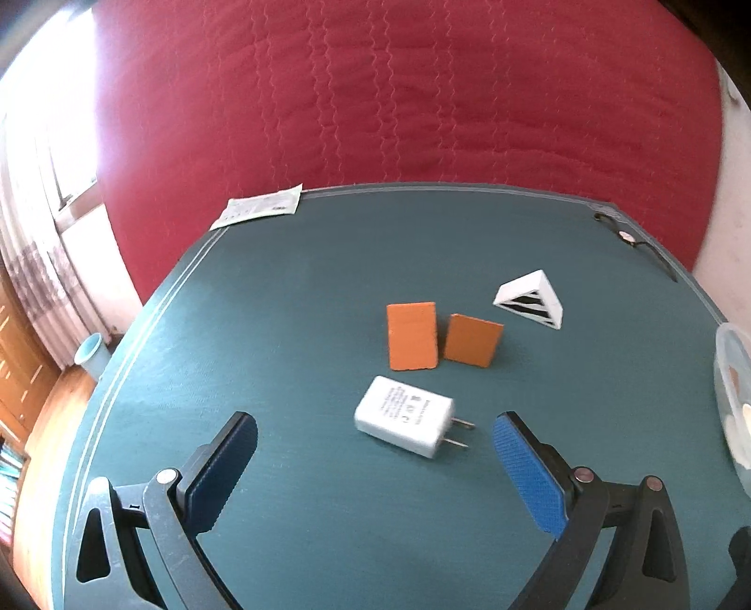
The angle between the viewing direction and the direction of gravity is 50°.
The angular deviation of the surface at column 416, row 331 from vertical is 43°.
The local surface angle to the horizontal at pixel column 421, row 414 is 3°.
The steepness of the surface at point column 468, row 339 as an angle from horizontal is 90°.
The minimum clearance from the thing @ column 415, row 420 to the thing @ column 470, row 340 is 1.6 inches.
